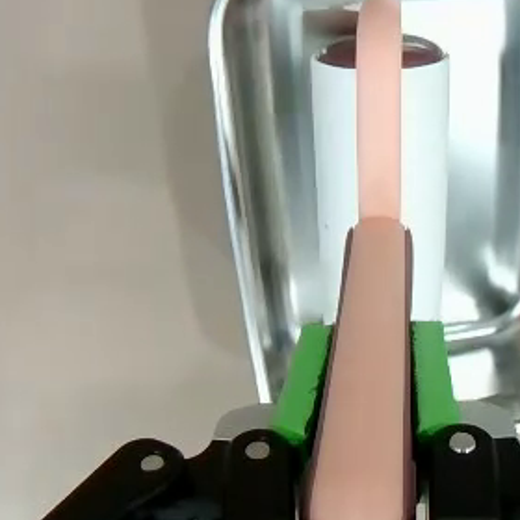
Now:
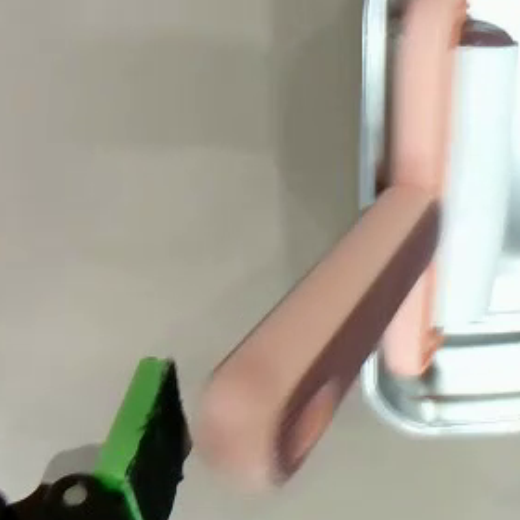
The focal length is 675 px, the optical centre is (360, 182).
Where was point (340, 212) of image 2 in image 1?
hidden
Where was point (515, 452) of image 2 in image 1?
hidden
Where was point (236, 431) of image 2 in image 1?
moved
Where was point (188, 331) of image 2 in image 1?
[114, 361]
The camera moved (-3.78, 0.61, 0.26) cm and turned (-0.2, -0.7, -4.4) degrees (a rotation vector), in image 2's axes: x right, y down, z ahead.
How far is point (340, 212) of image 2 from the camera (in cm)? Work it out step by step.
In image 1: hidden, so can't triangulate
Estimated depth ≈ 26.3 cm
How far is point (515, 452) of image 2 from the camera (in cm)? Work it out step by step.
In image 1: hidden, so can't triangulate
Estimated depth ≈ 32.7 cm
